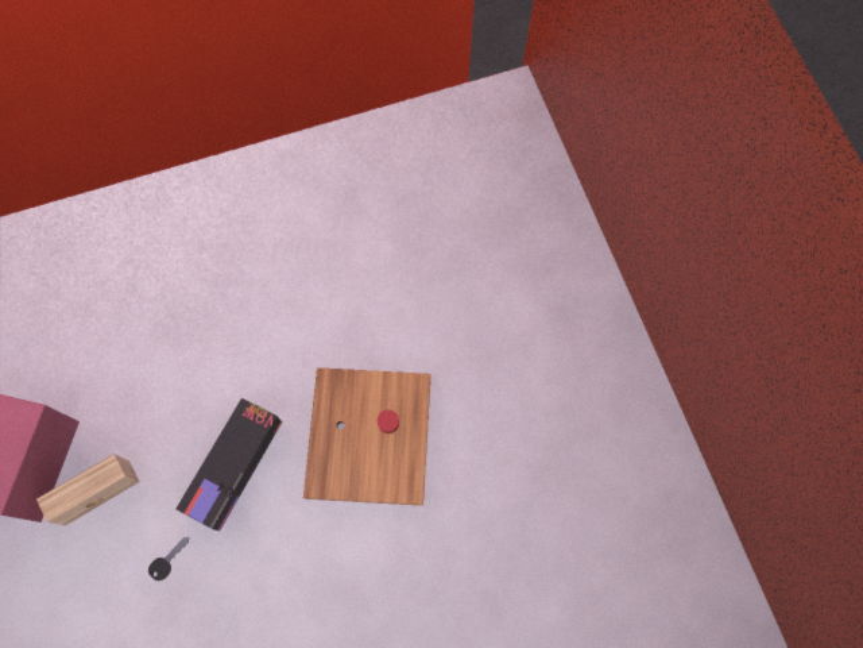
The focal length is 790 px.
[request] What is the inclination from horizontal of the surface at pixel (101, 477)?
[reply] about 0 deg
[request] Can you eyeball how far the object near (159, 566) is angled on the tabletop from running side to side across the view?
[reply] about 50 deg
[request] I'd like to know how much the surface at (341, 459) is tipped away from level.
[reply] about 0 deg
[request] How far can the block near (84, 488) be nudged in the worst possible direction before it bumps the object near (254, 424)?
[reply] about 2.0 inches
